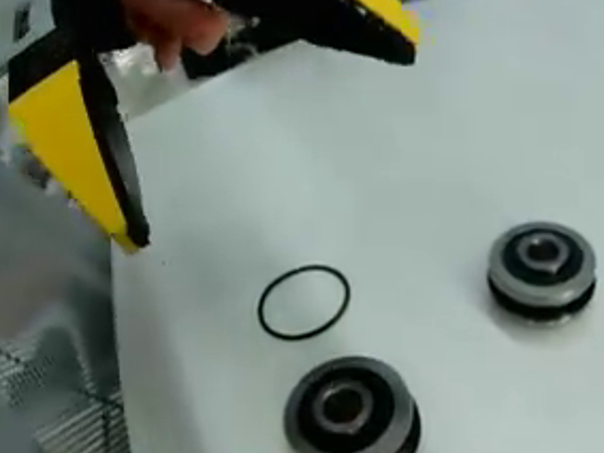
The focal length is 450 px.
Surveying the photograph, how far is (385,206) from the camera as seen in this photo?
9.24 inches

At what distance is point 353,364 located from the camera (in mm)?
143

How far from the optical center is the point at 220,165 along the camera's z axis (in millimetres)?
342

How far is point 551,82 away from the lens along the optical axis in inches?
11.54

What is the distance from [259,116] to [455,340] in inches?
11.70

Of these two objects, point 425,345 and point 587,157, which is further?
point 587,157

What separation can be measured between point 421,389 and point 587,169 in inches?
6.01

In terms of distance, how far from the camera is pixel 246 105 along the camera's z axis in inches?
17.22

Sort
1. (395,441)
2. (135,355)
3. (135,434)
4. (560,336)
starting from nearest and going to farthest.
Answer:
1. (395,441)
2. (560,336)
3. (135,434)
4. (135,355)

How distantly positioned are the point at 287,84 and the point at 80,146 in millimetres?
388

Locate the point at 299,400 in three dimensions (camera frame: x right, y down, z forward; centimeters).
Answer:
(-0.2, 5.6, 13.8)

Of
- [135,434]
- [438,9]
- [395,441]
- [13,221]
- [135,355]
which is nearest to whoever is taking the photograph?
[395,441]

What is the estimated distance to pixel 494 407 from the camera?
0.428 ft

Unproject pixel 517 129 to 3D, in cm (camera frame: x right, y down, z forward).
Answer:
(13.2, -6.2, 25.3)

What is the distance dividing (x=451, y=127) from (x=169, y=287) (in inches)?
7.89

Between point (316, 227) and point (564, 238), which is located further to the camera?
point (316, 227)

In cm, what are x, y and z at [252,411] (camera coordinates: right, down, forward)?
(-2.0, 7.0, 16.2)

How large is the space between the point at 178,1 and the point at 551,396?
0.607ft

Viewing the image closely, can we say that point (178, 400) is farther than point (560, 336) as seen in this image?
Yes

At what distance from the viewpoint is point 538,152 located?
0.751 feet

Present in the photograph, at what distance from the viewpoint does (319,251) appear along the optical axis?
0.732 ft

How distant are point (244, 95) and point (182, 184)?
16.9 cm

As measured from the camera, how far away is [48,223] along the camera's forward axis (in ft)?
0.959
